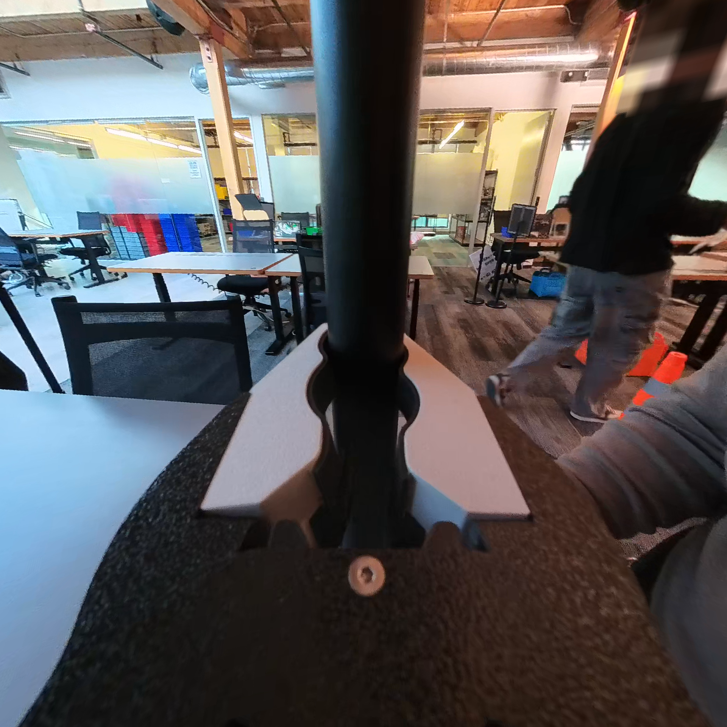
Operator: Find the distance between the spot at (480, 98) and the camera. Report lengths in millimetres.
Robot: 4449 mm.
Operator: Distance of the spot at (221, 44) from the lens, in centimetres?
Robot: Depth: 381.7 cm.
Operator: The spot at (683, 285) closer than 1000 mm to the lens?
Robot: no
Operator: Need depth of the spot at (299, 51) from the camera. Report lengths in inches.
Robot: It's 184.3 in away.
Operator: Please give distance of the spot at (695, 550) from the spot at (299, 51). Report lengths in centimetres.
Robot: Looks like 675.2 cm.
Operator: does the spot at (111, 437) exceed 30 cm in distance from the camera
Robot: yes
